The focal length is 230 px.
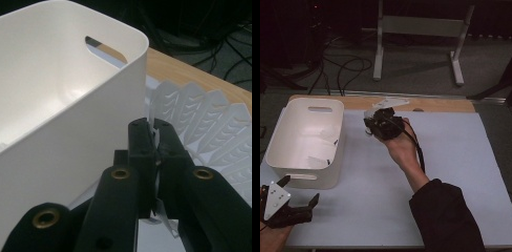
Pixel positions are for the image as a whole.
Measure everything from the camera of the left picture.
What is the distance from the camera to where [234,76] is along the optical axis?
4.412 ft

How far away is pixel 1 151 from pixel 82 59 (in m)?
0.220

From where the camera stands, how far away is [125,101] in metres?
0.218

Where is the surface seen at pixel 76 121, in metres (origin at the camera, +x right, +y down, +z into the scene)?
(-0.039, -0.004, 0.179)

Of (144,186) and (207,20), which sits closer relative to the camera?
(144,186)

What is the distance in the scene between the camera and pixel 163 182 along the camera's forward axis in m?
0.080

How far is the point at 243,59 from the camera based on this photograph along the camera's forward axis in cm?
143.2

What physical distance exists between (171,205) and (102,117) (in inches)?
5.26

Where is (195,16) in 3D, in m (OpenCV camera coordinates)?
(0.401, -0.631, 1.307)

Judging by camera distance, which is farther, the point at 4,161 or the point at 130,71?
the point at 130,71

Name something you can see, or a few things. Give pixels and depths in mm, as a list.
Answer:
- bin wall [103, 105]: 195 mm

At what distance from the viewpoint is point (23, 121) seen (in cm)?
34.7

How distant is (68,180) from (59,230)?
0.584 feet

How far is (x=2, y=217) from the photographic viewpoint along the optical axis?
18.4cm

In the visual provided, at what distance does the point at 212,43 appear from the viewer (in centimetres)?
153.5

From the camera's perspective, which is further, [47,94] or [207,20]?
[207,20]

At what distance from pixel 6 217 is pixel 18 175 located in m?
0.050

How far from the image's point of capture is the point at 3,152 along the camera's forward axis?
5.63 inches
